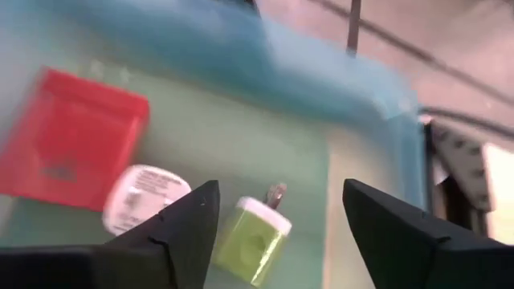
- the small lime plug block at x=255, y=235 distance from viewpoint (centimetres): 12.4
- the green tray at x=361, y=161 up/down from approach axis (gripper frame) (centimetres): 2.4 down
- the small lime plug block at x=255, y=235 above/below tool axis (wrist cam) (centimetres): 2.8 down
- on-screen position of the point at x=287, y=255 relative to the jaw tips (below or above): below
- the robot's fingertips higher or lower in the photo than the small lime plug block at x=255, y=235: higher
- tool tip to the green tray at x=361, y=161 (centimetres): 10.7
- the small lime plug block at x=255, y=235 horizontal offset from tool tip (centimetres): 1.3 left
